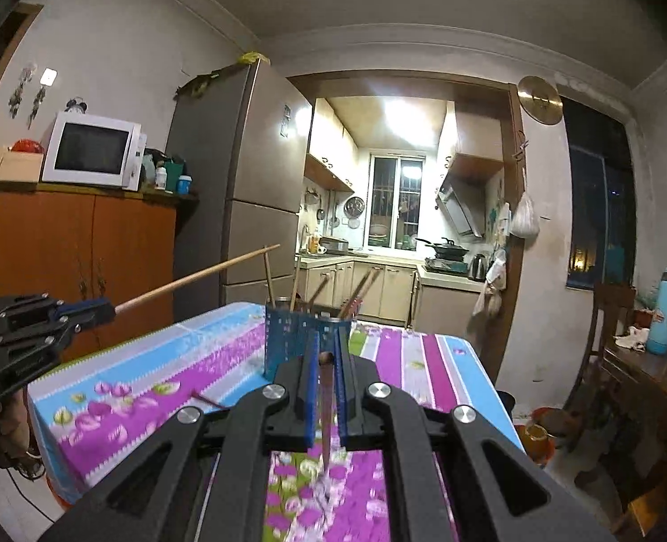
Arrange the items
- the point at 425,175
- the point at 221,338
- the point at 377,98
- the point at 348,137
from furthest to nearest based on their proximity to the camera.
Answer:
the point at 425,175 → the point at 348,137 → the point at 377,98 → the point at 221,338

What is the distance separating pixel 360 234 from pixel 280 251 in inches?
97.06

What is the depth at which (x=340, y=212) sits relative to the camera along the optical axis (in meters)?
3.752

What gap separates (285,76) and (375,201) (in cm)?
238.5

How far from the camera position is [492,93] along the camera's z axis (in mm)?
1278

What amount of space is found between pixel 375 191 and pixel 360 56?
235.6cm

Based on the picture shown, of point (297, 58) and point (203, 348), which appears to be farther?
point (297, 58)

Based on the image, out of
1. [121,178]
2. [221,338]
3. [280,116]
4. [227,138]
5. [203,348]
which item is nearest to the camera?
[203,348]

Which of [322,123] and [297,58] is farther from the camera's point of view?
[322,123]

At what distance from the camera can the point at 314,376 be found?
0.290 ft

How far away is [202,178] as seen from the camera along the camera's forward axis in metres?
1.082

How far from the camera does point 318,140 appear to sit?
222.5 cm

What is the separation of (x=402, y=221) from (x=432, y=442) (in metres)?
3.837

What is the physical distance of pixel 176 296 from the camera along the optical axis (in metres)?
1.155

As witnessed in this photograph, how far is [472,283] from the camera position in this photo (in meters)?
1.726

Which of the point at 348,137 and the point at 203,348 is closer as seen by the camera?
the point at 203,348

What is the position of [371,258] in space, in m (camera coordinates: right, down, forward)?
(0.465, -0.155, 3.381)

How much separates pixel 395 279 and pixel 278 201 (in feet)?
7.224

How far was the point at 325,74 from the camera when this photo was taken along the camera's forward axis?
152.4 cm

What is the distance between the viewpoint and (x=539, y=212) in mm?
1227

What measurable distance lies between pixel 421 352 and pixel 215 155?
1.099 meters

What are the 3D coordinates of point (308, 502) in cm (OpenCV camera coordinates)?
(-2.3, 23.7, 20.5)

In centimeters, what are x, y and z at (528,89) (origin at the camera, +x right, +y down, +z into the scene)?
(126.2, -116.0, 112.0)
